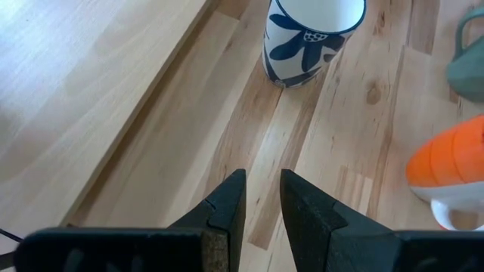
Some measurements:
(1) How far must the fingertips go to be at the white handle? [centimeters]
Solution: 22.2 centimeters
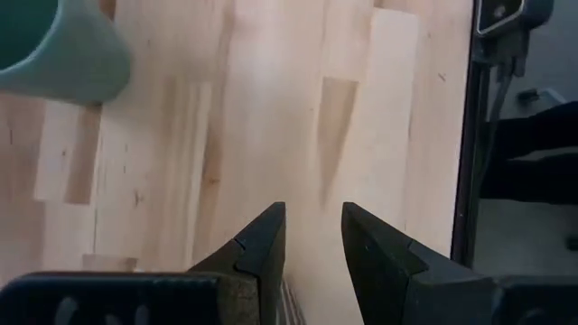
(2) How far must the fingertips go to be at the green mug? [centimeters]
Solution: 17.3 centimeters
